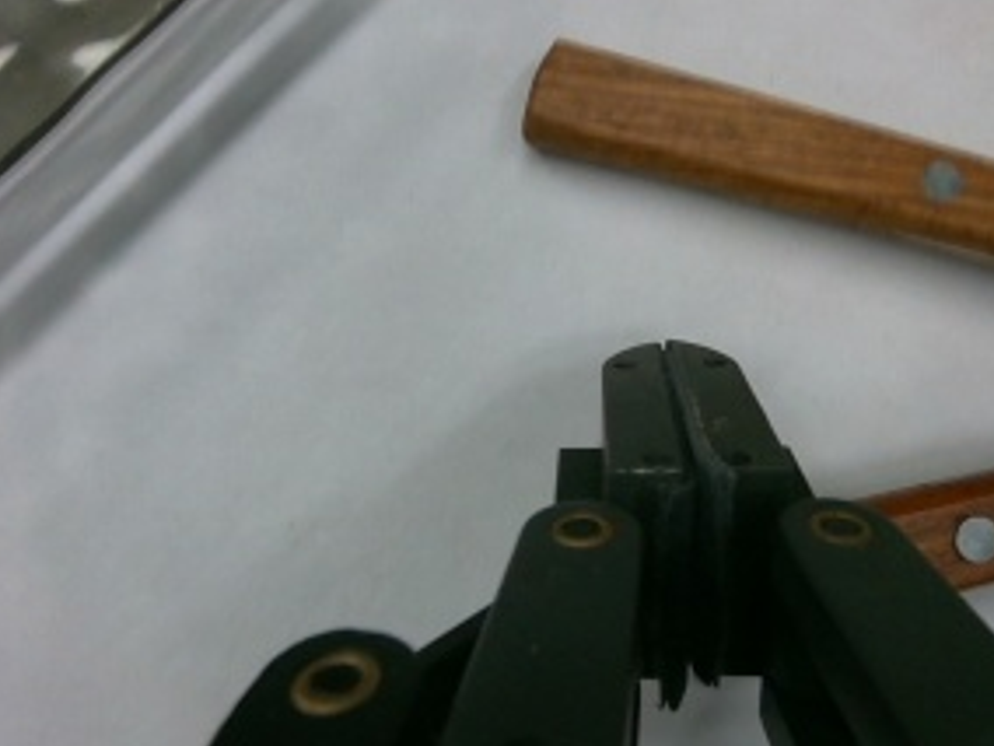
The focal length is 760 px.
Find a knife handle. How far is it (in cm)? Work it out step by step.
Location: (621, 113)
Edge pixels: (856, 224), (879, 132)
Span in pixels = sqrt((879 - 856)^2 + (224 - 132)^2) = 95 px
Real span ≈ 1.4 cm
Distance from the camera = focal length * real span / span in pixels = 760 * 1.4 / 95 = 11.2 cm
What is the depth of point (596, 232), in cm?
11.9
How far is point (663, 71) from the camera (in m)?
0.114
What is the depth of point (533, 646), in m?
0.055
